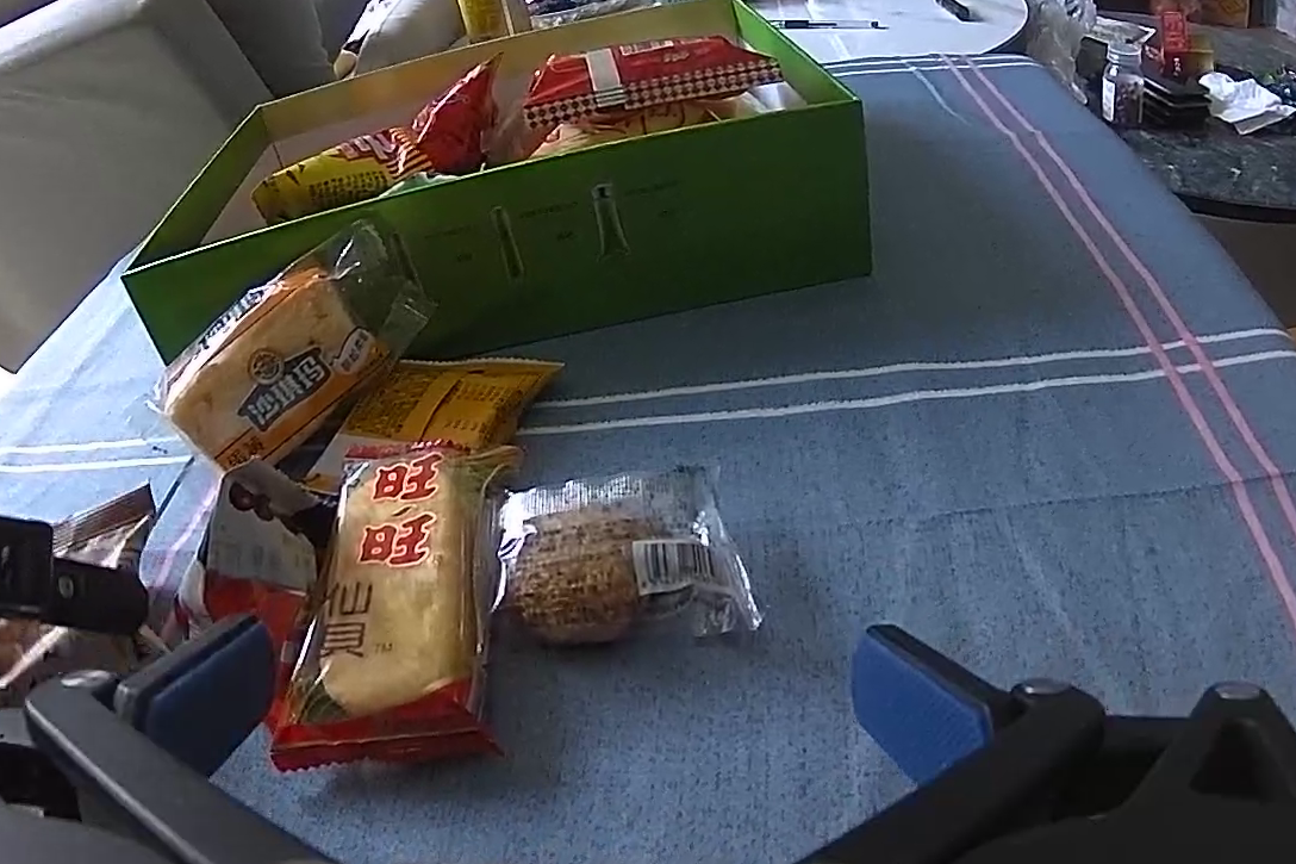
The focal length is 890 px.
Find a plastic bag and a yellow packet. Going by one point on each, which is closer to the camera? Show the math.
Plastic bag: at (597, 557), depth ≈ 20.8 cm
Yellow packet: at (471, 405), depth ≈ 27.7 cm
Compare the depths: 20.8 < 27.7
Answer: plastic bag
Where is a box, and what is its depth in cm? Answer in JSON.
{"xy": [742, 206], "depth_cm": 29.5}
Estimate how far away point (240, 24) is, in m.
0.68
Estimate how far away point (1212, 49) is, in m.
0.86
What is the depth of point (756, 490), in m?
0.24
